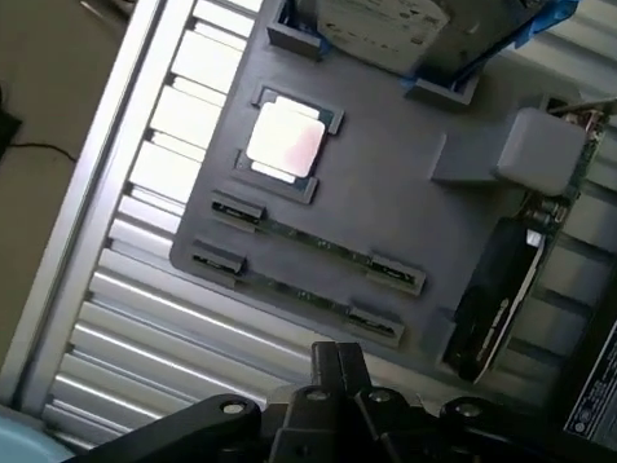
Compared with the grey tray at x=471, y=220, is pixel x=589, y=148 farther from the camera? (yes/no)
no

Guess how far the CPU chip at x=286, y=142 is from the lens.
31.9 cm

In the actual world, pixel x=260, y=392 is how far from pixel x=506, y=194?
21.4 cm

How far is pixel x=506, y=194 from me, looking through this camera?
33.5 cm

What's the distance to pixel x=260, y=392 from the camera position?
35.8 cm

